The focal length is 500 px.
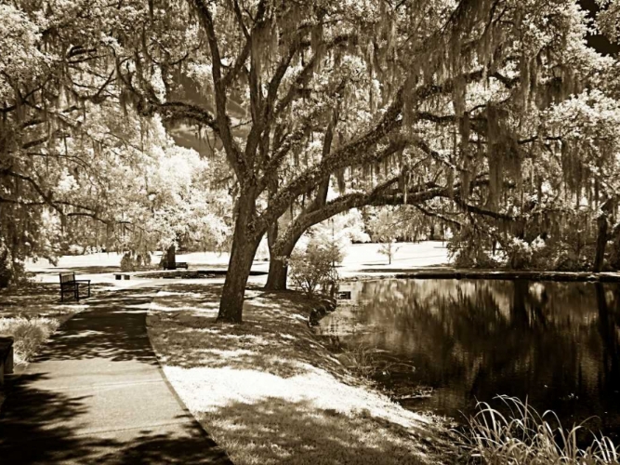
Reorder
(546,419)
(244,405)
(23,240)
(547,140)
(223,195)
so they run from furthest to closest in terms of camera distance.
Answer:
(223,195), (23,240), (547,140), (546,419), (244,405)

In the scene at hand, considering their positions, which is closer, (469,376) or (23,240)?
(469,376)

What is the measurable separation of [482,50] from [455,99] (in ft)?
6.82

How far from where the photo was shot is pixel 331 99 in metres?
14.7

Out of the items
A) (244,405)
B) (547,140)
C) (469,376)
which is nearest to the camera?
(244,405)

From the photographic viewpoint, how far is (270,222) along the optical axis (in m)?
13.3

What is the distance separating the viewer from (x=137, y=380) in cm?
737

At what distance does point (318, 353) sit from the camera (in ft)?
38.7

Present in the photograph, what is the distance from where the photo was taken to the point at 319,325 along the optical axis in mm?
17326

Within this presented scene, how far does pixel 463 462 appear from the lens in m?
6.12

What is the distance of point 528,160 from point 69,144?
18.4 meters

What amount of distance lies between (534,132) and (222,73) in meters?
10.4

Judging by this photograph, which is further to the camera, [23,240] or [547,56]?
[23,240]

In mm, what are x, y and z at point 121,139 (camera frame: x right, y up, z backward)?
(-7120, 3494, -19245)

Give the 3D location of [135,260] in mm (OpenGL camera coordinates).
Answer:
(-11562, -1879, -33723)

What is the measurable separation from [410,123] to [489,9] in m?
3.10

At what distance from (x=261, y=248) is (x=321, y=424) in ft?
127

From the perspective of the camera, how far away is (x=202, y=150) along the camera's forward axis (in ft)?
56.0

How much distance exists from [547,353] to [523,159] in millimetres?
5431

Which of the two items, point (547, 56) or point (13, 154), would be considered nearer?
point (547, 56)

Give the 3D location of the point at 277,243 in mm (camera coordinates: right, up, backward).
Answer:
(-1203, -398, -18777)

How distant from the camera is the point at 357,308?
71.8ft

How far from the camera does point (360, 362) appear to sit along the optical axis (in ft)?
40.1
